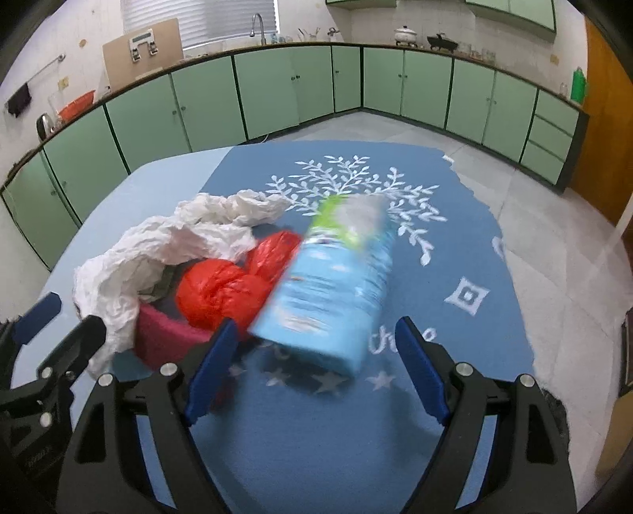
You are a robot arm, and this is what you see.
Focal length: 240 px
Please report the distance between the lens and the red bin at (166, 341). 10.3 cm
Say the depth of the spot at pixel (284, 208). 19.5 cm
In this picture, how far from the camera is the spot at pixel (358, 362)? 10.9 cm
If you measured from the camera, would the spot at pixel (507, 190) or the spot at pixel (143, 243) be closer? the spot at pixel (143, 243)
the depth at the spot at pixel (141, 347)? 11.5 cm
